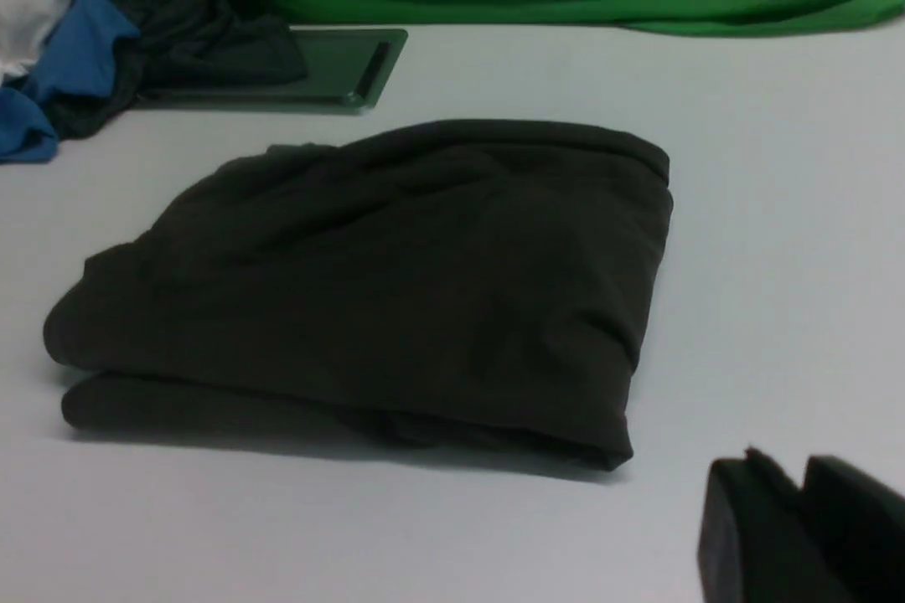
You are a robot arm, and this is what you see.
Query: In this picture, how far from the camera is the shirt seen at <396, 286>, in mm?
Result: 394
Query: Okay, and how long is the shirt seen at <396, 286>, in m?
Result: 0.304
